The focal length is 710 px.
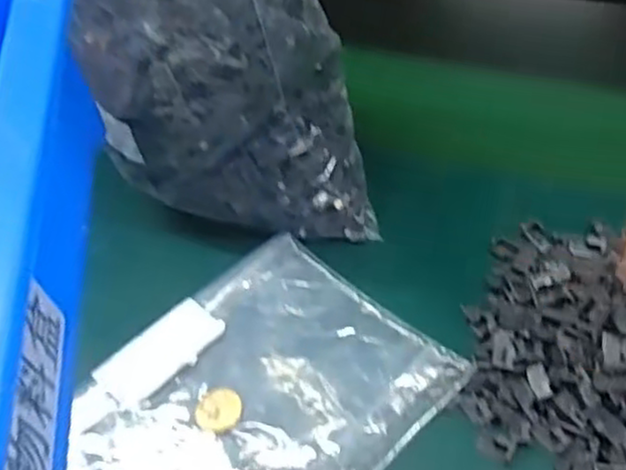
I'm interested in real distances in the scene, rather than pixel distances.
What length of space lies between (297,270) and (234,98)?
0.394 ft

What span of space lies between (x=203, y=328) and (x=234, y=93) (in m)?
0.141

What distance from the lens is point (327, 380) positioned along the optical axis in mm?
409

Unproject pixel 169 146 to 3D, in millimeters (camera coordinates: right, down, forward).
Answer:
(-82, -52, 436)

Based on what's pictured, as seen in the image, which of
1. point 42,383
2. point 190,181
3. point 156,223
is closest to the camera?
point 42,383

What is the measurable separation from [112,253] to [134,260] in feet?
0.067

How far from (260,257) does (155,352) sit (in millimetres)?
90

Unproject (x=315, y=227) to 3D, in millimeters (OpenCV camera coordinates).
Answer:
(3, -5, 474)

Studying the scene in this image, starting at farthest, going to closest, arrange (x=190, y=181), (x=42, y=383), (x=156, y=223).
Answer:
(x=156, y=223)
(x=190, y=181)
(x=42, y=383)

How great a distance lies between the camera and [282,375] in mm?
419

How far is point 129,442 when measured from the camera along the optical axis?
0.407 m

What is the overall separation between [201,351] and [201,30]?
18.4 centimetres

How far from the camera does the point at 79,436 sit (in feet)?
1.338

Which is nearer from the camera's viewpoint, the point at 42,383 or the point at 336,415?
the point at 42,383

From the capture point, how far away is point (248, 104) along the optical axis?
16.42 inches

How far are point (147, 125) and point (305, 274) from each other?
5.19 inches

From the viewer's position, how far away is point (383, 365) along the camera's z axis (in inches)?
15.95

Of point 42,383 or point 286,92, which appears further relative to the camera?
point 286,92

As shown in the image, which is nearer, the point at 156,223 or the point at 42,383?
the point at 42,383

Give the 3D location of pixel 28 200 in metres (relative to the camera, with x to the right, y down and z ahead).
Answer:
(-0.180, -0.022, 0.492)

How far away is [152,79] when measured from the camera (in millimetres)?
397

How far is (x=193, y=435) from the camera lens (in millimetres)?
398

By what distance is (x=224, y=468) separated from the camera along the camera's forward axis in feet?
1.268
